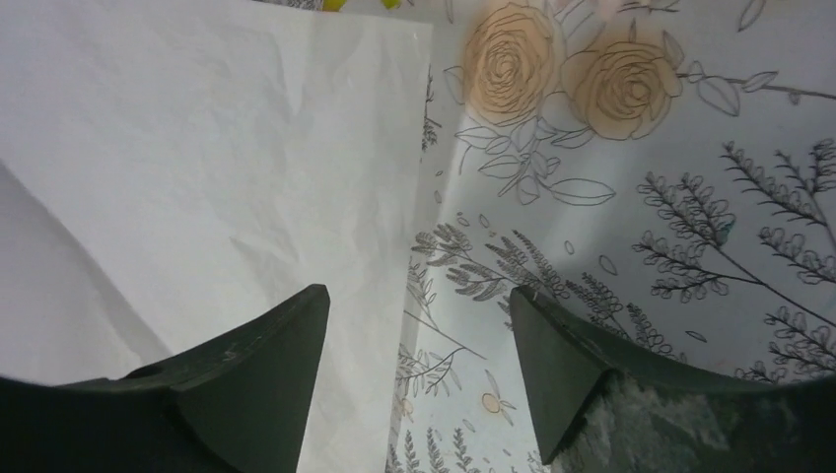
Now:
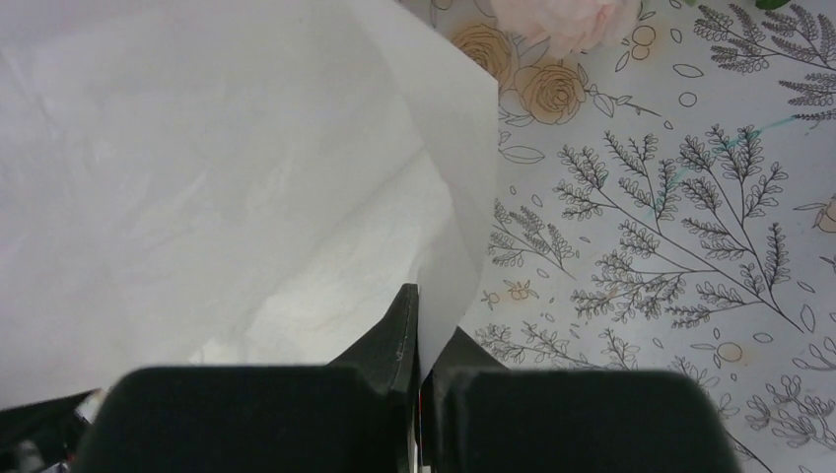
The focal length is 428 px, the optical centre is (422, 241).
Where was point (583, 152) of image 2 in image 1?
[682, 183]
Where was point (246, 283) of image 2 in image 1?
hidden
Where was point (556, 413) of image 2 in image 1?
on the gripper
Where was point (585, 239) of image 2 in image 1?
[696, 336]
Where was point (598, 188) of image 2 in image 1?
[717, 247]
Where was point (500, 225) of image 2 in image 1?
[553, 299]
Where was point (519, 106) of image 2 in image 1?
[570, 117]
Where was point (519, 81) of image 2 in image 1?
[567, 77]
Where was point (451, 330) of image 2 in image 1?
on the gripper
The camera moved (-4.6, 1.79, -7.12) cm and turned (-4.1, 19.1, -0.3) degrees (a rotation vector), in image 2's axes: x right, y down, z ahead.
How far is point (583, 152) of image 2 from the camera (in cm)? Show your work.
Match in image 1: (682, 183)
Lens distortion: small
Without the rotation = (682, 183) rotated by (4.1, -19.1, 0.3) degrees = (516, 161)
Disparity in x = 516 - 583 = -67 px
Pixels from centre = 516 - 422 = 94 px
Depth = (focal length * move right - pixels from centre * move ahead) / disparity = (428 * (-4.6) - 94 * (-7.12)) / (-67) = (-1968.8 - (-669.28)) / (-67) = -1299.52 / (-67) = 19.4 cm
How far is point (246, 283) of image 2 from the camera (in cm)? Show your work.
Match in image 1: hidden, so can't triangulate
Estimated depth ~ 28.0 cm
